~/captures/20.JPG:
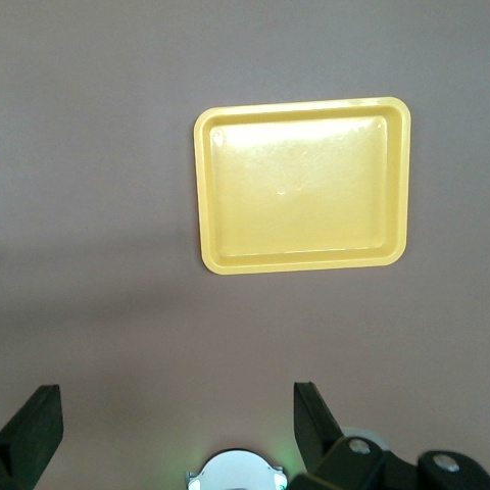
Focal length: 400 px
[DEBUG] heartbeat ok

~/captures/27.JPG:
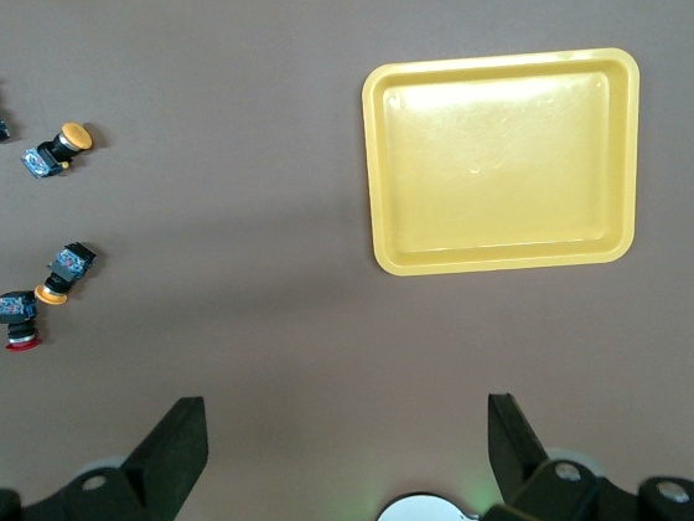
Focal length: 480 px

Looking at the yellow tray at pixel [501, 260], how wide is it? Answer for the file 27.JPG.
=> 335 mm.
